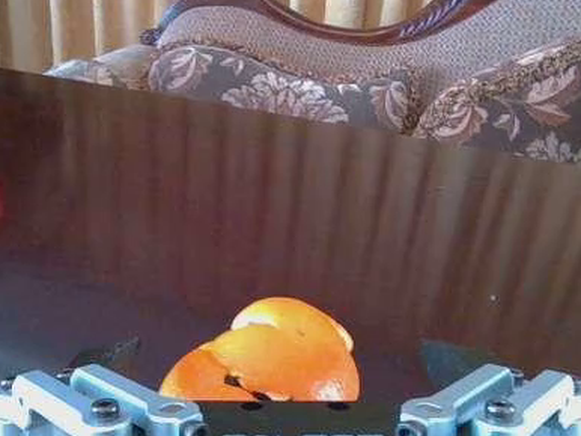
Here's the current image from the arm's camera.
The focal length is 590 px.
Between pixel 182,218 and pixel 328,92, the lens is nearest to pixel 182,218.
Subtracting the depth of pixel 176,134 from that of pixel 501,125 gives 85 cm.
In camera coordinates, pixel 264,268 has a depth of 31 cm.
